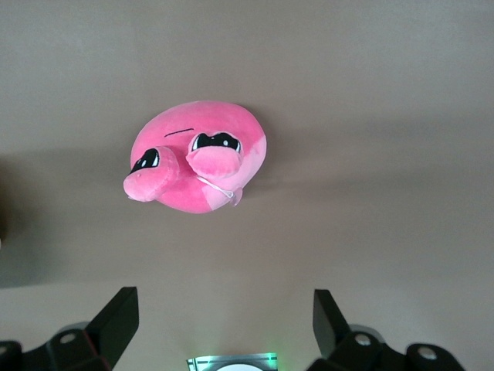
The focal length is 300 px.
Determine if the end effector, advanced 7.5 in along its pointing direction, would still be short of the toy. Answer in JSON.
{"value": false}
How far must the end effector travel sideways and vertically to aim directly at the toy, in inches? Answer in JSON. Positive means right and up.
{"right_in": -1.4, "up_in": 3.1}
